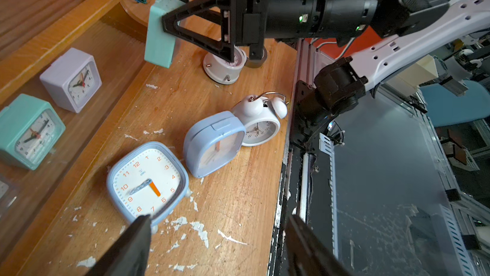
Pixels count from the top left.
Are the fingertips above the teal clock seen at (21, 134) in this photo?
no
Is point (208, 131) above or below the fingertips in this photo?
above
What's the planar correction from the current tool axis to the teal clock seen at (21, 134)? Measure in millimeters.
left by 197 millimeters; down by 26 millimeters
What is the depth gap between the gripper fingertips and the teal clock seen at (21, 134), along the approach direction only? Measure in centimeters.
11.0 centimeters
